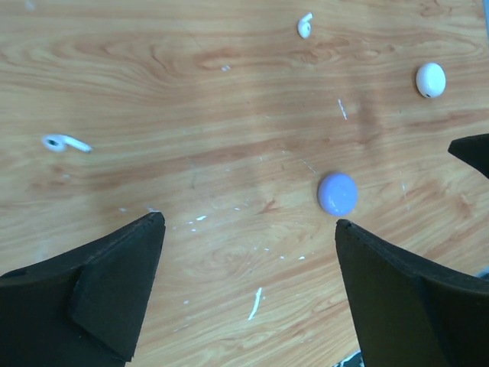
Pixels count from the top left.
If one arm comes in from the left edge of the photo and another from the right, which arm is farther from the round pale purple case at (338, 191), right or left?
left
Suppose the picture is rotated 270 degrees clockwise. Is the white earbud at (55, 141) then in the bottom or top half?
bottom
